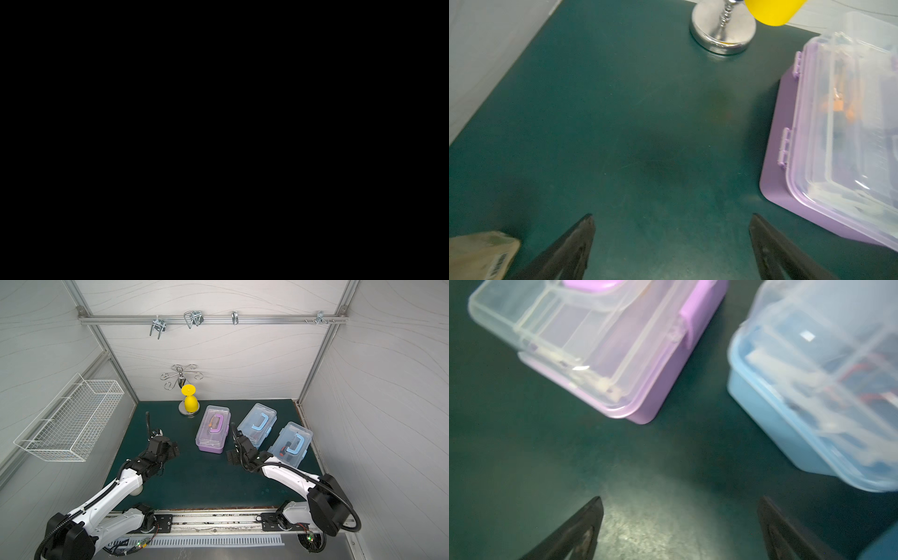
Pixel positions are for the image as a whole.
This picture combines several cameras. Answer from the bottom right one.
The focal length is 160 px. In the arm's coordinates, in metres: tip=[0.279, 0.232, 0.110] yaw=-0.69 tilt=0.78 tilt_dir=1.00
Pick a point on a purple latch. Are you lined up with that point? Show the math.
Purple latch: pixel (692, 326)
Going straight down, the gripper lands at: (685, 490)
Offset right in the picture: about 0.014 m
Offset up in the picture: about 0.157 m
Picture right, in the arm's axes = (cos(yaw), sin(yaw)) = (cos(-0.69), sin(-0.69)) = (0.771, -0.637)
Picture up, in the arm's axes = (-sin(yaw), cos(yaw)) = (0.637, 0.771)
Move = offset right * picture right + offset up * picture up = 0.014 * (0.771, -0.637) + 0.157 * (0.637, 0.771) = (0.111, 0.112) m
Goal = tip + move = (0.279, 0.232) + (0.111, 0.112) = (0.390, 0.344) m
Distance to move = sqrt(0.111^2 + 0.112^2) = 0.158 m
Lined up (within 0.02 m)? 0.158 >= 0.02, so no
